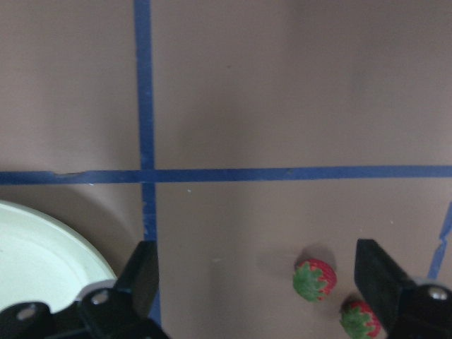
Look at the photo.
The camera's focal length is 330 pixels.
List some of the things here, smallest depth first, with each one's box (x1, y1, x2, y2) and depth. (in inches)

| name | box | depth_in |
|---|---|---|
| white plate | [0, 201, 115, 312] | 9.3 |
| red strawberry | [293, 258, 337, 302] | 9.6 |
| red strawberry | [340, 301, 381, 339] | 10.6 |

